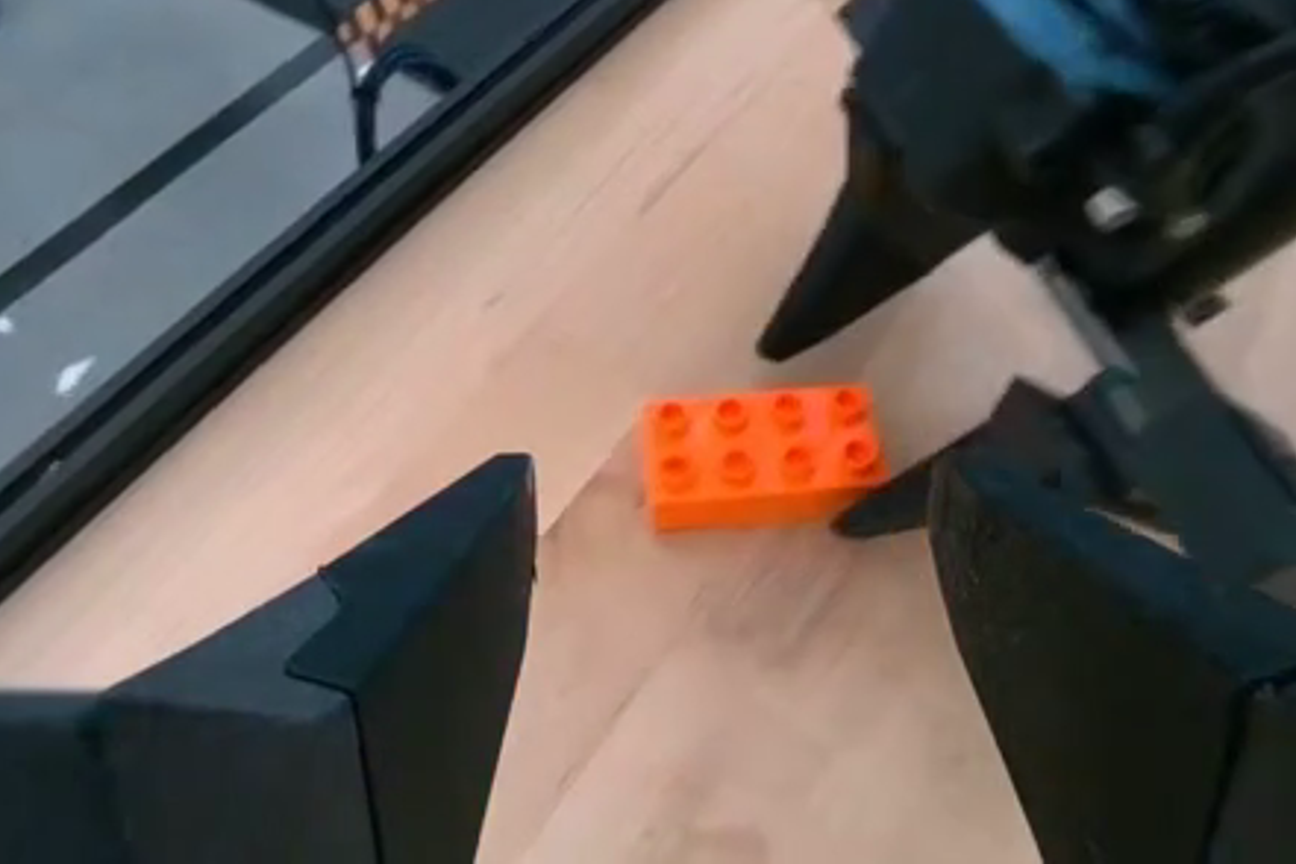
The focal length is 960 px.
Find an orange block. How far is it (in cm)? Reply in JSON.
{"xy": [765, 456], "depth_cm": 25.6}
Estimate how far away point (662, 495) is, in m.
0.254
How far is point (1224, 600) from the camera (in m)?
0.069
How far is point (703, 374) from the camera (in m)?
0.293
